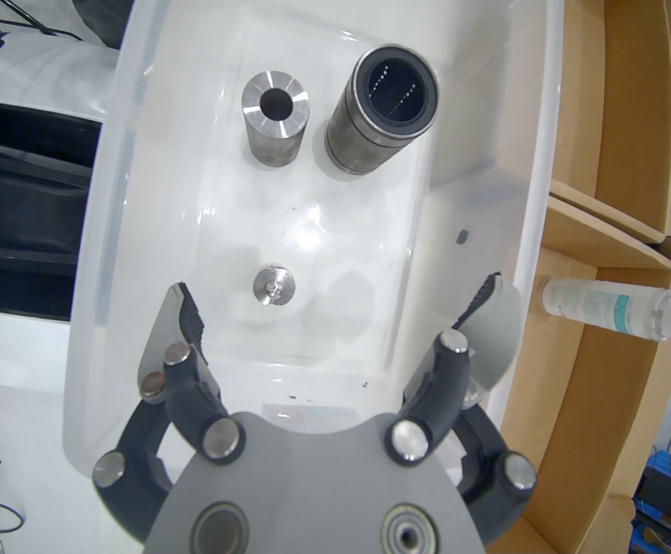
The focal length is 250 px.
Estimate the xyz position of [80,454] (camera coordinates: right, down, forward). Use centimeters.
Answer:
(-9.6, 7.4, 8.9)

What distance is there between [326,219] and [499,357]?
0.490 ft

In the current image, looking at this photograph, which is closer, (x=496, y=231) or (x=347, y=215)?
(x=496, y=231)

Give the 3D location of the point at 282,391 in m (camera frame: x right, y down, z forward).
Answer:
(-0.036, 0.102, 0.203)

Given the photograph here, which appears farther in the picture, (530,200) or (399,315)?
(399,315)

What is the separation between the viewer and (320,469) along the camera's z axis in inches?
2.06

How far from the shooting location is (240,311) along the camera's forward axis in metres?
0.193

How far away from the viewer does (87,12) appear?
1.040 feet

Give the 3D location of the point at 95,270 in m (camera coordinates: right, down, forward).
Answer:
(-0.082, 0.001, 0.086)

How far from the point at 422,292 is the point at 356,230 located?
7.4cm

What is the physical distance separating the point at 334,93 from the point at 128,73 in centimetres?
15.0

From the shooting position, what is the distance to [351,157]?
17.0 centimetres

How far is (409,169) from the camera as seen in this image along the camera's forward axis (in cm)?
21.0

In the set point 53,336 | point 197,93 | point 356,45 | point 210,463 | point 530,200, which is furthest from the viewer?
point 53,336

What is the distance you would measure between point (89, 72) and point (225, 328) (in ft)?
1.562

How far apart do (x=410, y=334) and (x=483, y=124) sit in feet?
0.537

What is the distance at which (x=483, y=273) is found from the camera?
0.469 feet

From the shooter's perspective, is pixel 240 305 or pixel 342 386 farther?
pixel 342 386

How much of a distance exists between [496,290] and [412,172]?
0.497ft

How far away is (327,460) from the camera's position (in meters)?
0.054

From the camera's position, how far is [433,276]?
0.190m

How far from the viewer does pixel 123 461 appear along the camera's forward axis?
64mm

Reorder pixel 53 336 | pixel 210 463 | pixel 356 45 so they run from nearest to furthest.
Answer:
1. pixel 210 463
2. pixel 356 45
3. pixel 53 336
